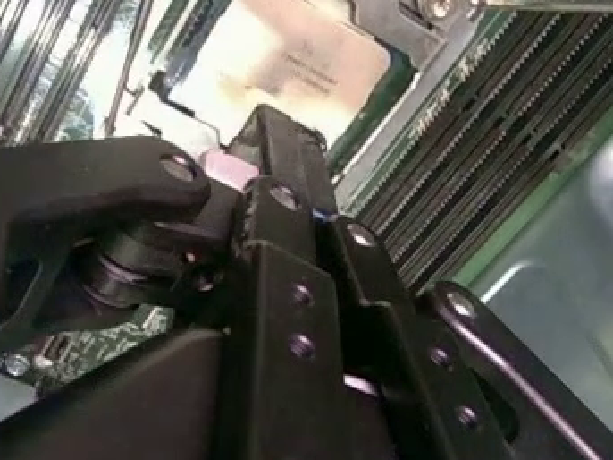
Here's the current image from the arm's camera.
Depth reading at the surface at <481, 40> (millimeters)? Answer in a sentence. From the viewpoint of this photo, the surface at <481, 40> is 189 mm away.
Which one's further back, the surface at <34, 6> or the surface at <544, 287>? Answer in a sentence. Of the surface at <34, 6> and the surface at <544, 287>, the more remote from the camera is the surface at <544, 287>.
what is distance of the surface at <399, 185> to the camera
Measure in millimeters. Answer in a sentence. Along the camera's viewing axis, the surface at <399, 185> is 209 mm out.
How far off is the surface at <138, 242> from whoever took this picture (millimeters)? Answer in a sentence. The picture puts the surface at <138, 242> at a depth of 104 mm.
